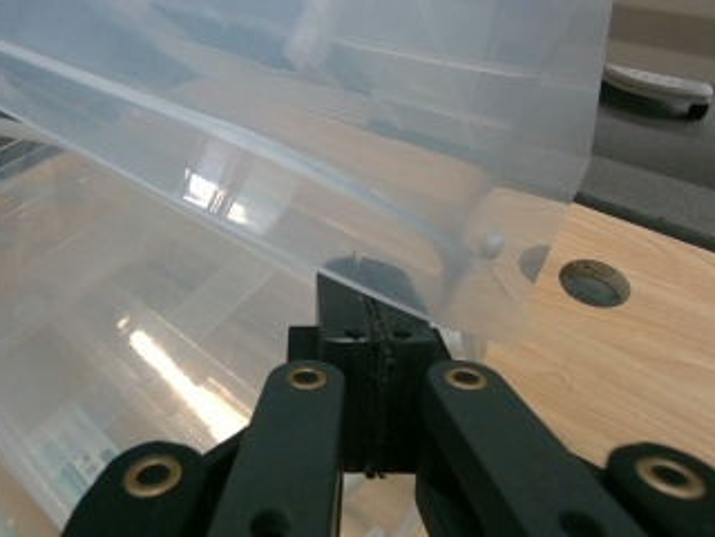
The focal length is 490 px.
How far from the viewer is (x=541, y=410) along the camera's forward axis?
1.024 feet

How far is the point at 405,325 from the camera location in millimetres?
91

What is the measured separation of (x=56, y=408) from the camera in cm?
31.1

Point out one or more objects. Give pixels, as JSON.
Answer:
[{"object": "raised translucent lid", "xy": [291, 101]}]

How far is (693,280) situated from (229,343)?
0.349 metres

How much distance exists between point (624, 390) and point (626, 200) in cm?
122.5

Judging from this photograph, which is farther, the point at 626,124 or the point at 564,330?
the point at 626,124

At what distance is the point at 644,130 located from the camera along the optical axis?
5.258 feet

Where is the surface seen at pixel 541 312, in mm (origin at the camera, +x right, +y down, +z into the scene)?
(133, 32, 366)

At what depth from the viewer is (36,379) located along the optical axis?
0.324 metres

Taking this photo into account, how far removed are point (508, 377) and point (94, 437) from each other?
0.892ft

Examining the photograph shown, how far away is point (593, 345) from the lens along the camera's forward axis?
34.6cm

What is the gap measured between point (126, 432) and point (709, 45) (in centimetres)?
135.9

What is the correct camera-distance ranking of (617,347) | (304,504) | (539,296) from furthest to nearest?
(539,296) → (617,347) → (304,504)

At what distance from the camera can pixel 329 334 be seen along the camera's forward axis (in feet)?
0.282

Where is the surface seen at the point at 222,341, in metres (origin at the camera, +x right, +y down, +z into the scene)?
(-0.097, 0.052, 0.341)

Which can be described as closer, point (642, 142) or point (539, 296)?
point (539, 296)

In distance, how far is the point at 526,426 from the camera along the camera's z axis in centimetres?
6.5
